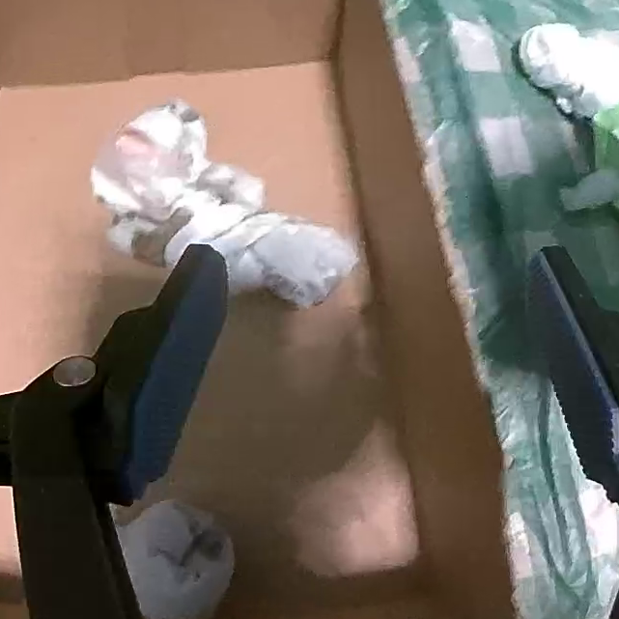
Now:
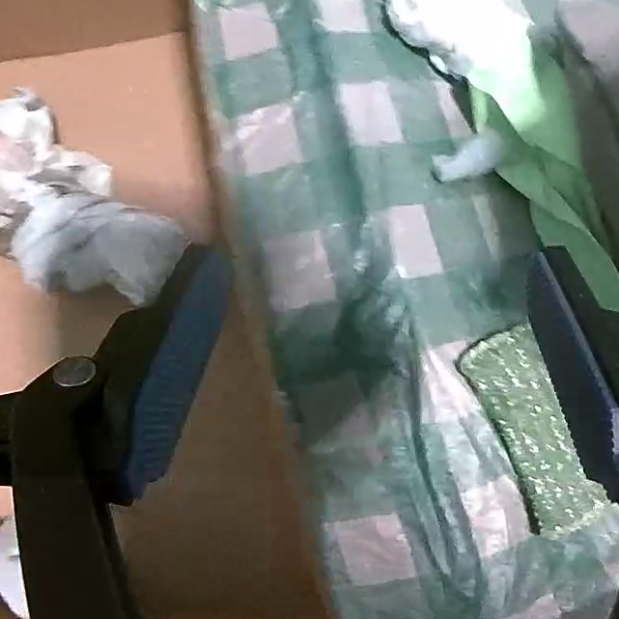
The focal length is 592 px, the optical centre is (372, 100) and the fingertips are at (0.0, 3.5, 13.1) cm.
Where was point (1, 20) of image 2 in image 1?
[152, 34]
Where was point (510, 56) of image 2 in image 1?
out of view
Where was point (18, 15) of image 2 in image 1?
[174, 30]
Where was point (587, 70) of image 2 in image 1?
out of view
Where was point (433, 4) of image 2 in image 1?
[563, 49]
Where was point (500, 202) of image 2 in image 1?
[615, 231]
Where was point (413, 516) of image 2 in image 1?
[535, 516]
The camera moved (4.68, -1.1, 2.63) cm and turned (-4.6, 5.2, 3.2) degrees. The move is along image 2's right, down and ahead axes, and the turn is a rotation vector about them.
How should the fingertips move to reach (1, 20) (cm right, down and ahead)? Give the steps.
Same point in image 1: (152, 34)
Lens distortion: too large to triangulate
Estimated depth: about 26.6 cm
Right of the camera: about -19.6 cm
Down from the camera: about -4.2 cm
From the fingertips = (right, down, depth) - fingertips = (-19.6, -4.2, 26.6) - (0.0, 3.5, 13.1) = (-19.6, -7.7, 13.5) cm
Would closing now pinch that exact spot? no
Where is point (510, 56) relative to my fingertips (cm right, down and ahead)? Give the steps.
Same point in image 1: out of view, so can't triangulate
Estimated depth: about 31.3 cm
Right of the camera = (x - centre x) * depth / focal length = (510 - 372) * 31.3 / 592 = 7.3 cm
Down from the camera = (y - centre y) * depth / focal length = (56 - 100) * 31.3 / 592 = -2.3 cm
From the fingertips = (right, down, depth) - fingertips = (7.3, -2.3, 31.3) - (0.0, 3.5, 13.1) = (7.3, -5.8, 18.2) cm
Would closing now pinch that exact spot? no
